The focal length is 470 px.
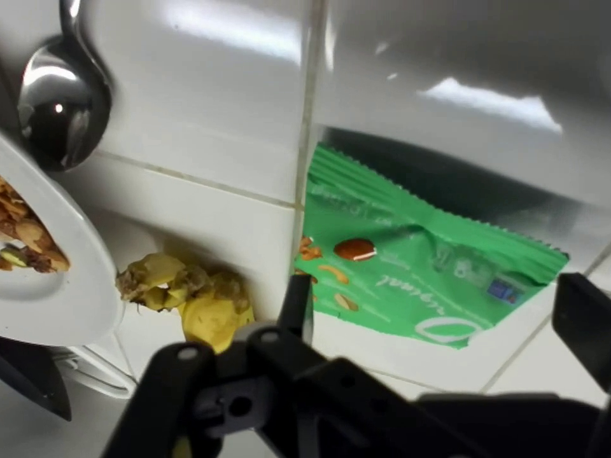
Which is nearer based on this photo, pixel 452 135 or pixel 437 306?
pixel 452 135

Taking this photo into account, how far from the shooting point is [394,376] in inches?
9.98

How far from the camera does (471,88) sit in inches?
4.98

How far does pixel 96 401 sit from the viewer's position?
0.379 m

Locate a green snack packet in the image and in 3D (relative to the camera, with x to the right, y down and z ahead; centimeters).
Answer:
(408, 254), at (3.4, 0.8, 14.9)

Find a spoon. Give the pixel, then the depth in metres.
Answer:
(65,102), 0.162 metres

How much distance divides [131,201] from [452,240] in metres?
0.138

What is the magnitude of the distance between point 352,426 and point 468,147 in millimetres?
94

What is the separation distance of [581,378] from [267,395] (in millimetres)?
167

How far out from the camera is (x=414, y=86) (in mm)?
131

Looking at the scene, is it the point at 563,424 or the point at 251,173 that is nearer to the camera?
the point at 563,424

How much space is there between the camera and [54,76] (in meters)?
0.159

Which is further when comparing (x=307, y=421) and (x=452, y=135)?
(x=452, y=135)

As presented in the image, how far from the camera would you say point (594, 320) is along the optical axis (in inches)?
5.10

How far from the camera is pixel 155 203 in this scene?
0.673ft

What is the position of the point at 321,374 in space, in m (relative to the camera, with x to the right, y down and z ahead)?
(0.003, 0.029, 0.093)

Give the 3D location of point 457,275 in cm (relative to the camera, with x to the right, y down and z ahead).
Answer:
(5.0, 1.5, 14.9)

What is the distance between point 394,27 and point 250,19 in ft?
0.134

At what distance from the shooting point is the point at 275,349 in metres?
0.111
